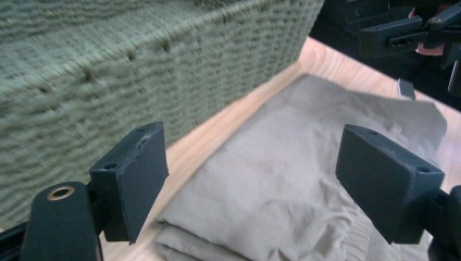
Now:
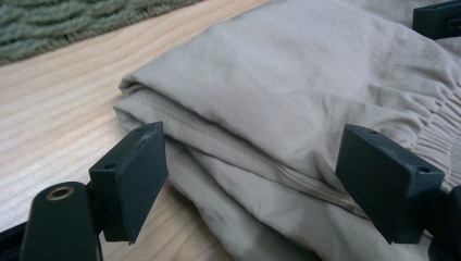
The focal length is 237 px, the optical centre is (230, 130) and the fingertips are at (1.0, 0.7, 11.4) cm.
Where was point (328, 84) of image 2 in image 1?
[291, 188]
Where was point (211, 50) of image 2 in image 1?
[210, 188]
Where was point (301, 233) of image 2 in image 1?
out of view
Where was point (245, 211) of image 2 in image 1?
out of view
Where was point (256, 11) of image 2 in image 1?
[234, 140]
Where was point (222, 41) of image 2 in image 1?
[215, 179]
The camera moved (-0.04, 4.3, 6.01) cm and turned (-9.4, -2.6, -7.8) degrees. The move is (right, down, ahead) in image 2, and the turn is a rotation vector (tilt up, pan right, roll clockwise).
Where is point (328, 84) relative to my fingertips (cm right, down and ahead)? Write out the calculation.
Match in image 1: (291, 188)
Lens distortion: small
Corrected for the turn = (291, 188) rotated by (9.4, 2.6, 7.8) degrees = (295, 157)
Parallax in y = 157 − 84 = 73 px
Pixels from centre = 157 − 130 = 27 px
Depth = (focal length × move down − pixels from centre × move ahead) ÷ parallax = (237 × 4.3 − 27 × 6.01) ÷ 73 = (1019.1 − 162.27) ÷ 73 = 856.83 ÷ 73 = 11.7 cm
Right of the camera = (x − centre x) × depth ÷ focal length = (328 − 230) × 11.7 ÷ 237 = 4.8 cm
Down from the camera = (y − centre y) × depth ÷ focal length = (84 − 130) × 11.7 ÷ 237 = -2.3 cm
From the fingertips = (right, down, depth) − fingertips = (4.8, -2.3, 11.7) − (1.0, 0.7, 11.4) = (3.8, -3.0, 0.3) cm
Between the fingers? no
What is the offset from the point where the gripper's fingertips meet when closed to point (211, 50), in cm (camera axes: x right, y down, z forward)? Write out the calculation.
Match in image 1: (210, 188)
Lens distortion: small
Corrected for the turn = (210, 188) rotated by (9.4, 2.6, 7.8) degrees = (216, 146)
Parallax in y = 146 − 50 = 96 px
Pixels from centre = 146 − 130 = 16 px
Depth = (focal length × move down − pixels from centre × move ahead) ÷ parallax = (237 × 4.3 − 16 × 6.01) ÷ 96 = (1019.1 − 96.16) ÷ 96 = 922.94 ÷ 96 = 9.6 cm
Right of the camera = (x − centre x) × depth ÷ focal length = (211 − 230) × 9.6 ÷ 237 = -0.8 cm
Down from the camera = (y − centre y) × depth ÷ focal length = (50 − 130) × 9.6 ÷ 237 = -3.2 cm
From the fingertips = (right, down, depth) − fingertips = (-0.8, -3.2, 9.6) − (1.0, 0.7, 11.4) = (-1.8, -3.9, -1.8) cm
Between the fingers? no
